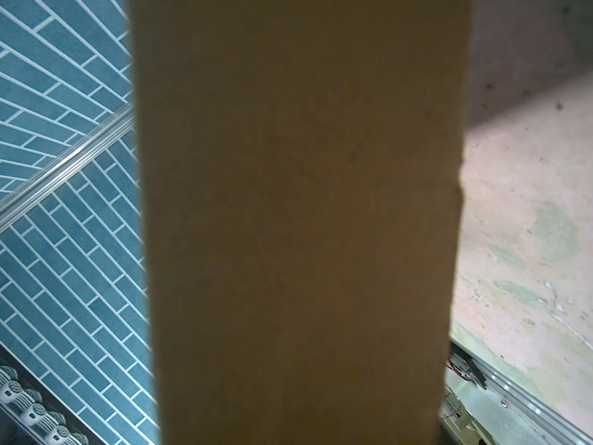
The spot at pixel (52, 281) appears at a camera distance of 70 cm.
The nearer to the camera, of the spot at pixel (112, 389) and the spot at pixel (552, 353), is the spot at pixel (552, 353).
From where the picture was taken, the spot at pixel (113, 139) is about 70 cm away.
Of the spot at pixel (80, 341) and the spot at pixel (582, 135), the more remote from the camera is the spot at pixel (80, 341).
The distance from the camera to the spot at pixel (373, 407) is 6 cm.
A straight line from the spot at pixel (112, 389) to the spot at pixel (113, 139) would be 61 cm long.
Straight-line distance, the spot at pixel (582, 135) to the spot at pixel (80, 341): 96 cm.
